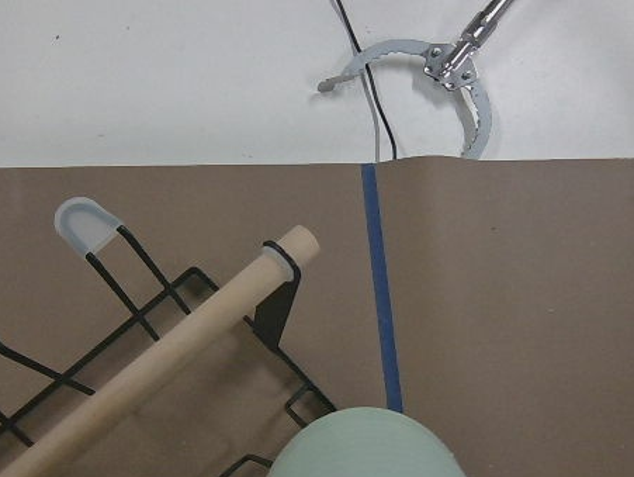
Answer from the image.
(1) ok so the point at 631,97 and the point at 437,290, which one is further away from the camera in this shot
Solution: point at 631,97
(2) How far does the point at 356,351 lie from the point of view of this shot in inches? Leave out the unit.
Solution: 16.7
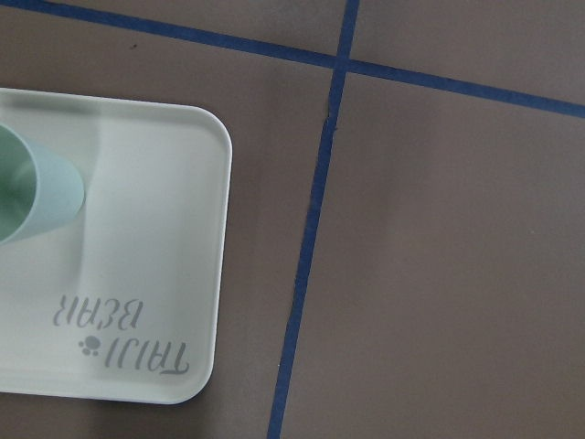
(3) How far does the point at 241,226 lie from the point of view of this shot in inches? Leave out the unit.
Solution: 12.9
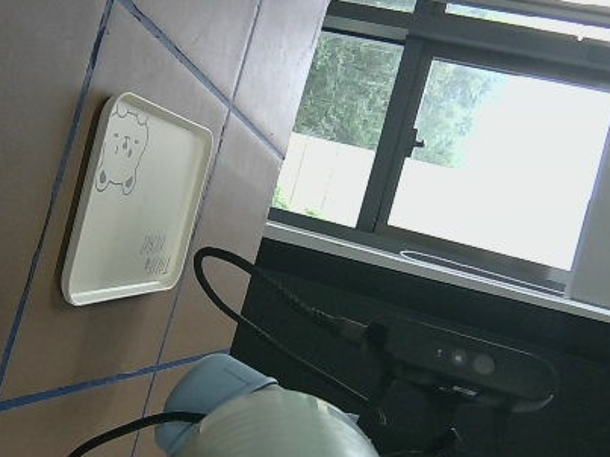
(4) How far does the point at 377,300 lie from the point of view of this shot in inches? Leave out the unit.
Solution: 80.1
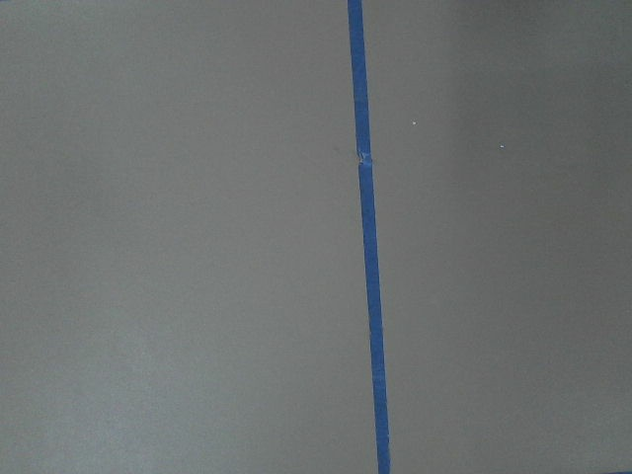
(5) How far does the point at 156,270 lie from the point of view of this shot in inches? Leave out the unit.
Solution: 13.5
